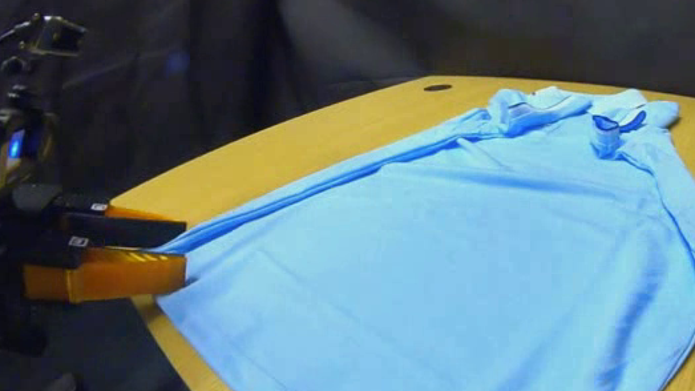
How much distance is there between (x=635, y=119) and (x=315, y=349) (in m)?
0.422

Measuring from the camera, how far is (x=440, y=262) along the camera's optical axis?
0.258m

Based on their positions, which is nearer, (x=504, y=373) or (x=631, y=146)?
(x=504, y=373)

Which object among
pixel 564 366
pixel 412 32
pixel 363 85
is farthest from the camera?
pixel 363 85

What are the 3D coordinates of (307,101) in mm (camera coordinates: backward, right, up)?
(-1148, -123, 287)

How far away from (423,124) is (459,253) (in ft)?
1.070

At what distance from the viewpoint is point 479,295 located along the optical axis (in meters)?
0.220

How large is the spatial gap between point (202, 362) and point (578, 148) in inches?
15.46

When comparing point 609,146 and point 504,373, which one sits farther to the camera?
point 609,146

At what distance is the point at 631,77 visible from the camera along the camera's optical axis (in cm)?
59.7

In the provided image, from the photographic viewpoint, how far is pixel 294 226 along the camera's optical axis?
351 mm

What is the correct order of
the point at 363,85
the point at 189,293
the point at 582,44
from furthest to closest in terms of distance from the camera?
the point at 363,85, the point at 582,44, the point at 189,293

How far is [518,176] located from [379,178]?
13.2 cm

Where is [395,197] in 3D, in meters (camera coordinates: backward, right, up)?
(-0.360, 0.041, -0.002)

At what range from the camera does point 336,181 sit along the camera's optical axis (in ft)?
1.354

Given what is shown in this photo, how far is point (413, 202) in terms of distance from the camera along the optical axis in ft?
1.124

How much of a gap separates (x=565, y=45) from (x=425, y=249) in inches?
24.24

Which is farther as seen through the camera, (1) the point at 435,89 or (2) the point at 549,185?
(1) the point at 435,89

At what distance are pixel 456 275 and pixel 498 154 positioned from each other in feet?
0.685

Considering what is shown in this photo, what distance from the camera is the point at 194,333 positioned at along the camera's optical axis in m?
0.250

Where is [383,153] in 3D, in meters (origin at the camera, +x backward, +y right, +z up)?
(-0.446, 0.036, 0.049)

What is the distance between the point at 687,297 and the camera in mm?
164

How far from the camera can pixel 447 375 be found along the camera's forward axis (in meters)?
0.173
